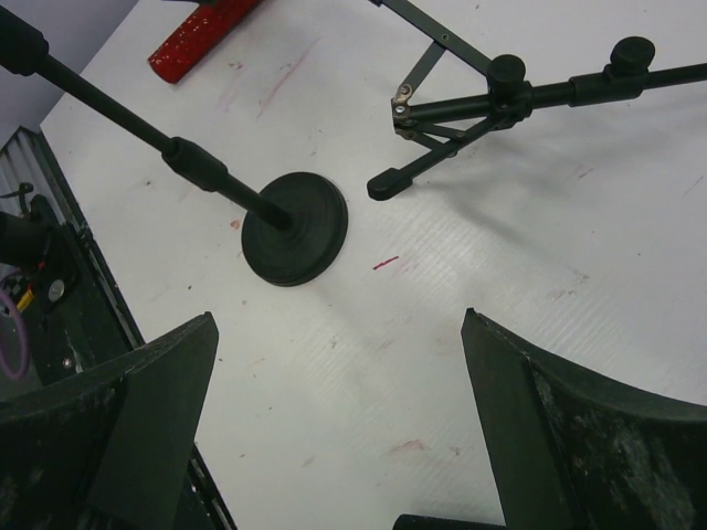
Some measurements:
Operator: tool tip to the small tripod stand @ [512, 98], distance please
Robot: 194 mm
